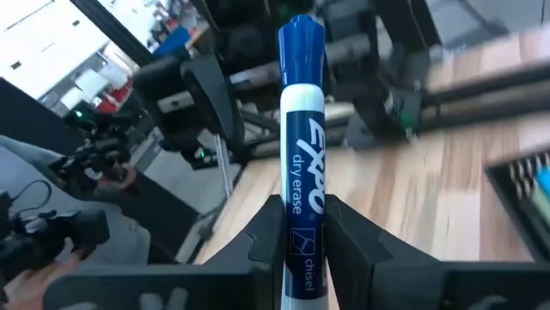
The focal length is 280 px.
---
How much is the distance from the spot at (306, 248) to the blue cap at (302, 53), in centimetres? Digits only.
6.6
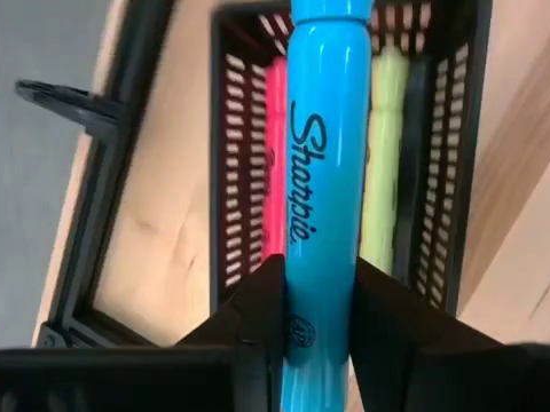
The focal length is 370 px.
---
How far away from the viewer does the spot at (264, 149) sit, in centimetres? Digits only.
20.7
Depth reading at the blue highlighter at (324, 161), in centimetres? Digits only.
7.1
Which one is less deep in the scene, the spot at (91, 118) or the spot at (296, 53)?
spot at (296, 53)
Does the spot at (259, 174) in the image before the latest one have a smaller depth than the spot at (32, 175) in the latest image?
Yes
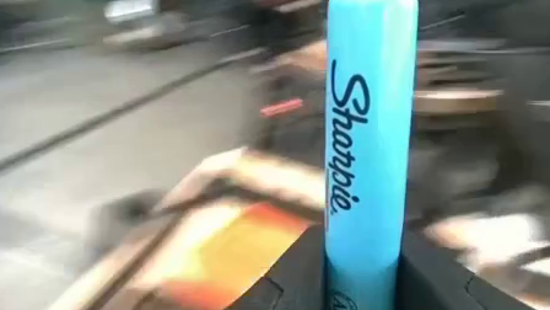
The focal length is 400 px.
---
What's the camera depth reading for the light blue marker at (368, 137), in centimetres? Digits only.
7.4
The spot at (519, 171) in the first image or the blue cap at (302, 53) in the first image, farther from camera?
spot at (519, 171) in the first image
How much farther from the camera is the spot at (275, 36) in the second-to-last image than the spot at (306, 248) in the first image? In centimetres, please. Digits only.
8.6
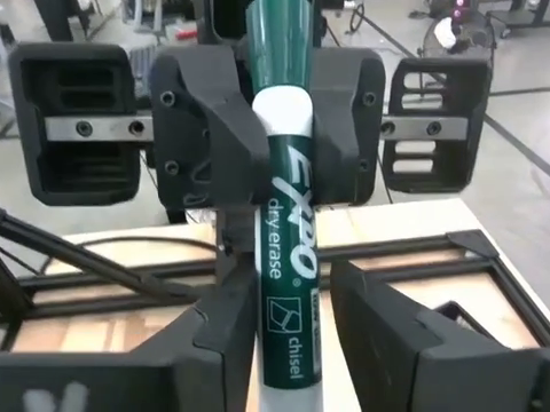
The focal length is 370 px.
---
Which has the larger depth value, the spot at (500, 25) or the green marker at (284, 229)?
spot at (500, 25)
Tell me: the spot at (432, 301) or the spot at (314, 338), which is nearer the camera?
spot at (314, 338)
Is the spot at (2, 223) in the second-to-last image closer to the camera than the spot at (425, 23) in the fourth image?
Yes
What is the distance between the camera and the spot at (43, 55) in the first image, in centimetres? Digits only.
301.9
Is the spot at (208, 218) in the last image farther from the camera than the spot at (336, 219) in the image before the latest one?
Yes
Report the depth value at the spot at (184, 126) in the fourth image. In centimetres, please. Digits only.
13.2
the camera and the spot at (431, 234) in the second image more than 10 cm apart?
Yes
